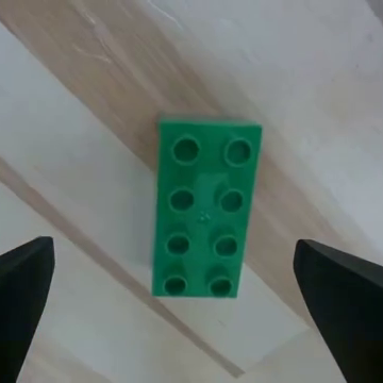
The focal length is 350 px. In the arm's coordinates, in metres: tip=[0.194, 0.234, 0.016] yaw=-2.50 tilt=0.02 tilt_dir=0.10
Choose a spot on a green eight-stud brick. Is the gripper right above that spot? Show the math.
Green eight-stud brick: pixel (206, 208)
Spot straight below the gripper: (176, 241)
Gap right in the picture ≈ 0.010 m
Gap up in the picture ≈ 0.011 m
Picture right, in the arm's axes = (cos(yaw), sin(yaw)) = (cos(-2.50), sin(-2.50)) = (-0.801, -0.598)
Picture up, in the arm's axes = (-sin(yaw), cos(yaw)) = (0.598, -0.801)
Move = gap right × picture right + gap up × picture up = 0.010 × (-0.801, -0.598) + 0.011 × (0.598, -0.801) = (-0.001, -0.015) m
Goal = tip + move = (0.194, 0.234) + (-0.001, -0.015) = (0.193, 0.219) m
Length of the move = √((-0.001)² + (-0.015)²) = 0.015 m
Lined up (within 0.02 m)? 0.015 < 0.02, so yes
